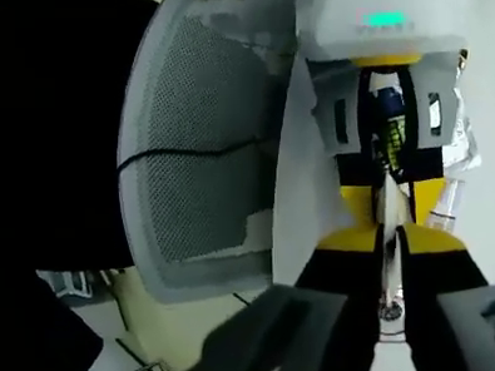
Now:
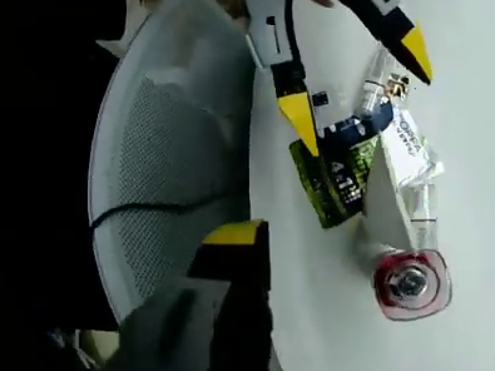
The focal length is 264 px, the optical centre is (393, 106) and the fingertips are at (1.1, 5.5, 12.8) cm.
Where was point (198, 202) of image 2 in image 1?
[228, 148]
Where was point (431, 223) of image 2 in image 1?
[450, 220]
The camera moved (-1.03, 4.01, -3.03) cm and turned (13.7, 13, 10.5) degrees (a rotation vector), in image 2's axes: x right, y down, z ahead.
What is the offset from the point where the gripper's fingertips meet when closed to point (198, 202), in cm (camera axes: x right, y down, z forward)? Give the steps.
Match in image 1: (228, 148)
Lens distortion: too large to triangulate
Depth ~ 22.4 cm
Right of the camera ~ -22.0 cm
Down from the camera ~ 10.8 cm
Offset = (right, down, depth) - fingertips = (-22.0, 10.8, 22.4) - (1.1, 5.5, 12.8) = (-23.1, 5.3, 9.6) cm
Between the fingers? no
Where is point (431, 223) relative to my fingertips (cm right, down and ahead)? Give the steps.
Match in image 1: (450, 220)
Lens distortion: significant, but it mostly cancels in the depth
Corrected for the turn = (450, 220) rotated by (-13.7, -13, -10.5) degrees = (421, 290)
Shift in y = 290 - 223 = 67 px
Pixels from centre = 290 - 106 = 184 px
Depth = (focal length * move down - pixels from centre * move ahead) / shift = (264 * 4.01 - 184 * (-3.03)) / 67 = (1058.64 - (-557.52)) / 67 = 1616.16 / 67 = 24.1 cm
Right of the camera ~ 3.8 cm
Down from the camera ~ 11.6 cm
Offset = (right, down, depth) - fingertips = (3.8, 11.6, 24.1) - (1.1, 5.5, 12.8) = (2.7, 6.1, 11.3) cm
Between the fingers? no
